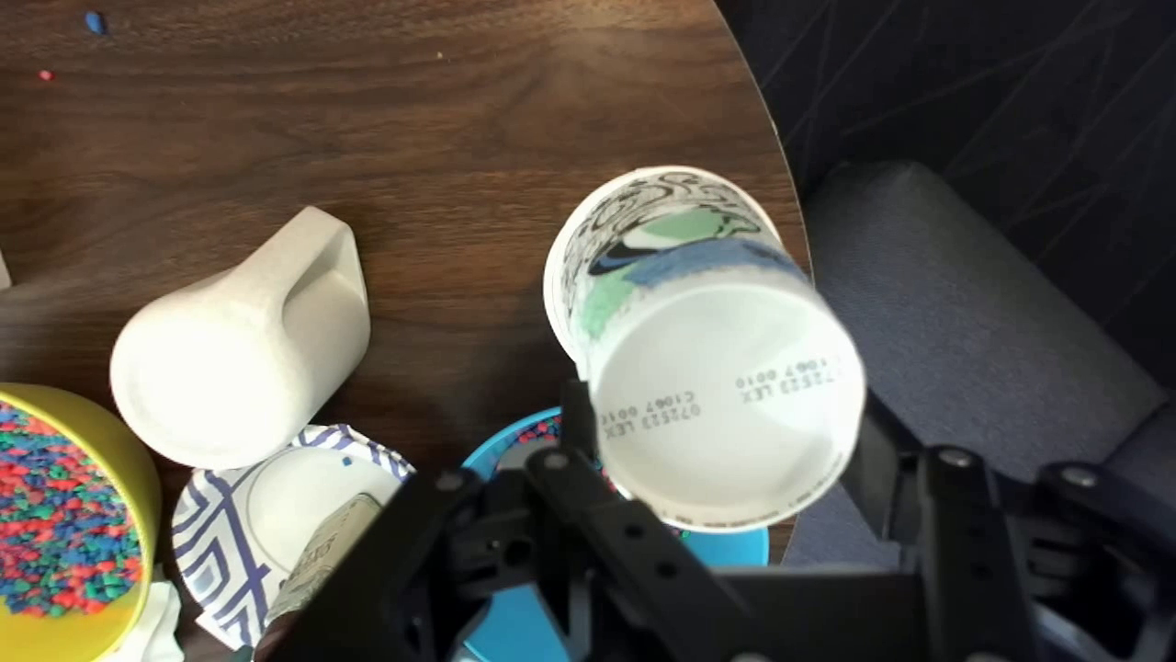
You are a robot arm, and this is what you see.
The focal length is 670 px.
The cup at x=704, y=338 width? Answer: About 0.055m across.
Let me know the depth of the cup at x=704, y=338. Answer: It's roughly 0.151m from the lens.
